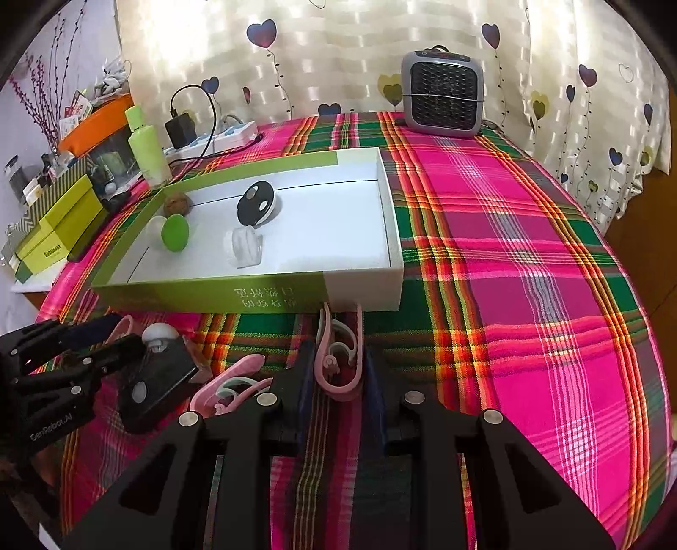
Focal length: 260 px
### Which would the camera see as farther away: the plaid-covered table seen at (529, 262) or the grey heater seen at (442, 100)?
grey heater

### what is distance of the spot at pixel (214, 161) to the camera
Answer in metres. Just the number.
0.350

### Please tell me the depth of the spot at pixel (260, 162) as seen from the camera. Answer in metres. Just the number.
0.220

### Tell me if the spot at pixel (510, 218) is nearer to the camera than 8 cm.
No.

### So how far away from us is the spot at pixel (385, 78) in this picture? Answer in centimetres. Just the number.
40.1

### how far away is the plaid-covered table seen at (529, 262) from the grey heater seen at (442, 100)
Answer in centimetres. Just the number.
26.6

